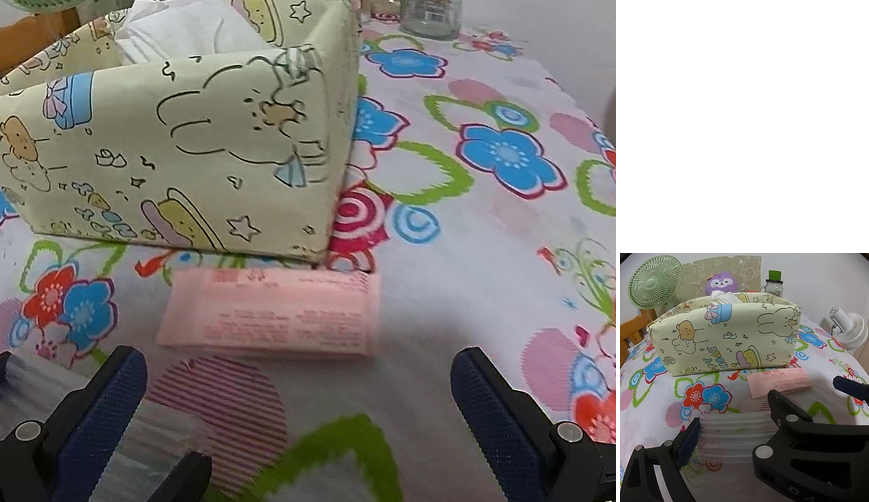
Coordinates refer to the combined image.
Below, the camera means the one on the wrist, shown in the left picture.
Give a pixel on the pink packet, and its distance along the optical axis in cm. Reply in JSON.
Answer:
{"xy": [270, 315], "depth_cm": 14.8}

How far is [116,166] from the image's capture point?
0.449 ft

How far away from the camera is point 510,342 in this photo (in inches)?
5.50

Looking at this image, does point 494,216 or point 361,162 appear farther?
point 361,162

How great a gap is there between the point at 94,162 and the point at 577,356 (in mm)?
222

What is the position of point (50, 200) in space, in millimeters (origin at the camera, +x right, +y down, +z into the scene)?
(-133, -25, 162)

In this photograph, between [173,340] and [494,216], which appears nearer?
[173,340]

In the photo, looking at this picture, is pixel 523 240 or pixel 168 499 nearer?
pixel 168 499

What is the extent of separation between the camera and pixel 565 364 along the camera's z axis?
129 millimetres

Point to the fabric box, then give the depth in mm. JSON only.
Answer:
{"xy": [178, 154], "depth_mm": 130}

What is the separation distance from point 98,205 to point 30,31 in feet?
2.132

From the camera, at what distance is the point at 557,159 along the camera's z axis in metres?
0.223

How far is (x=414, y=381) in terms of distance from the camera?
134mm

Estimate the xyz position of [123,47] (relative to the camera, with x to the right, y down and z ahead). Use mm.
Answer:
(-95, -105, 159)

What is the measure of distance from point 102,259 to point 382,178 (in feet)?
0.536

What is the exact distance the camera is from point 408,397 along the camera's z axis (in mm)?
130

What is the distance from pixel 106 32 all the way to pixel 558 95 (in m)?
0.414

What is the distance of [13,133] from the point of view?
4.96 inches

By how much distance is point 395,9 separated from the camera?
46.9cm
